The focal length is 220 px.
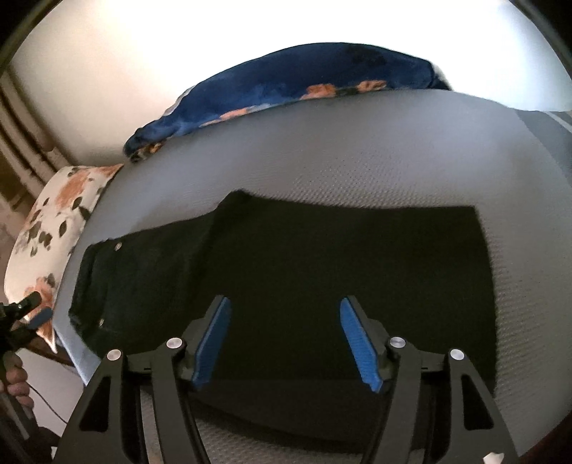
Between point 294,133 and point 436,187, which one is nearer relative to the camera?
point 436,187

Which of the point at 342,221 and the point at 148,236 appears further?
the point at 148,236

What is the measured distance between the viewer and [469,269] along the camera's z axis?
13.8 centimetres

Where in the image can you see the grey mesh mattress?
(358, 150)

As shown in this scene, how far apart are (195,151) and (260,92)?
0.18 m

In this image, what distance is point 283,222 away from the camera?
214 mm

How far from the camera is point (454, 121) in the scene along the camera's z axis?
9.46 inches

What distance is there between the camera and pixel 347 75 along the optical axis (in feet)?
1.01

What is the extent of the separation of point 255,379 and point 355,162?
0.25 m

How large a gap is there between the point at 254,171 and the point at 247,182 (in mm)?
22

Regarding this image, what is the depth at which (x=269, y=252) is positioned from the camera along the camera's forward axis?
0.20 meters

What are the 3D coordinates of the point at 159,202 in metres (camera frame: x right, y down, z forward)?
(-0.224, -0.073, 0.347)

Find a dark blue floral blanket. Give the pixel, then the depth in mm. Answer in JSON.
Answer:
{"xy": [304, 79], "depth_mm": 328}

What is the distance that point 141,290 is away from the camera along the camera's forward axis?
0.726 ft

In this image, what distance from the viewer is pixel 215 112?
15.80 inches

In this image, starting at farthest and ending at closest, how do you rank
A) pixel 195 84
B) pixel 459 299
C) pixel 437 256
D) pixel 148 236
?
pixel 195 84 → pixel 148 236 → pixel 437 256 → pixel 459 299

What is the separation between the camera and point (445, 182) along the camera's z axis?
19.4 centimetres

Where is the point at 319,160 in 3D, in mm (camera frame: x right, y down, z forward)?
(44, -106, 267)

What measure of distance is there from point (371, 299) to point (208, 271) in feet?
0.50

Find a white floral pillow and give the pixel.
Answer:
(61, 214)
